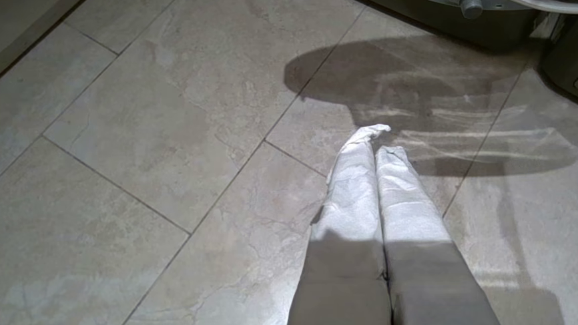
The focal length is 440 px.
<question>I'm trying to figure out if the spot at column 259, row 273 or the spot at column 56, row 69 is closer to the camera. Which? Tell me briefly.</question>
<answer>the spot at column 259, row 273</answer>
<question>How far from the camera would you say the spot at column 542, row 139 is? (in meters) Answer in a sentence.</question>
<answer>That's 0.754 m.</answer>
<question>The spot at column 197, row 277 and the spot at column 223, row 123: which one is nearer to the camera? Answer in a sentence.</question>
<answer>The spot at column 197, row 277 is nearer the lens.</answer>
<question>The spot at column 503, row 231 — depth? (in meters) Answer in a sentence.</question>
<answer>It's 0.695 m away.</answer>
